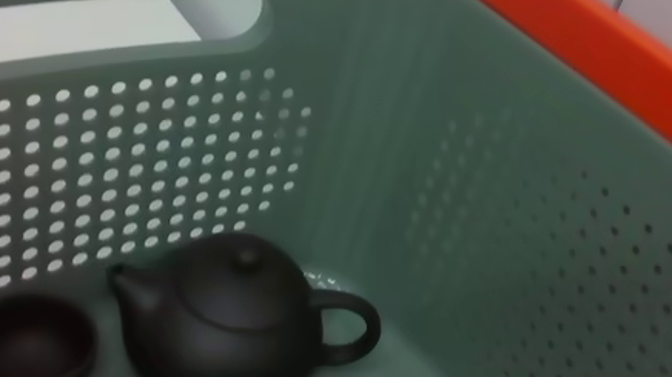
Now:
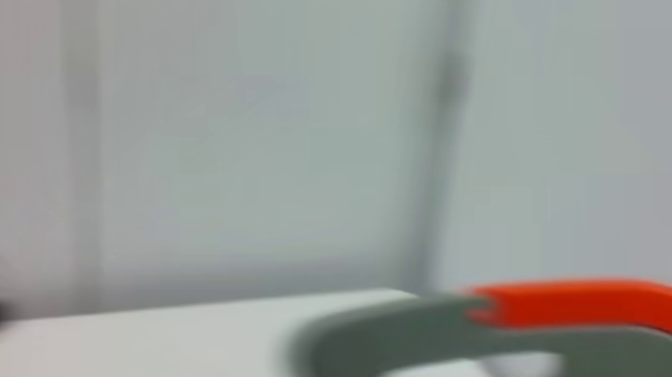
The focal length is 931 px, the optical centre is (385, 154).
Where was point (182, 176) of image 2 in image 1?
out of view
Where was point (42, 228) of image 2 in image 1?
out of view
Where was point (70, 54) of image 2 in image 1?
out of view
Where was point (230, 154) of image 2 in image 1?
out of view
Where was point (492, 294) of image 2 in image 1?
out of view
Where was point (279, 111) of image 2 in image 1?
out of view
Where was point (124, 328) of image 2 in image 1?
out of view
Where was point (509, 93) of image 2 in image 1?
out of view
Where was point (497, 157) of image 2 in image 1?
out of view
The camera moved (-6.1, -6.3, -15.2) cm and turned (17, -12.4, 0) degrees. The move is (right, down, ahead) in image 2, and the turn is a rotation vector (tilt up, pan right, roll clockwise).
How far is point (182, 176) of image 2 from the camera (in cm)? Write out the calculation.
Same point in image 1: out of view, so can't triangulate
Depth ≈ 76.9 cm
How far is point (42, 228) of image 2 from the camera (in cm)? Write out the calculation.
Same point in image 1: out of view, so can't triangulate
Depth ≈ 74.5 cm
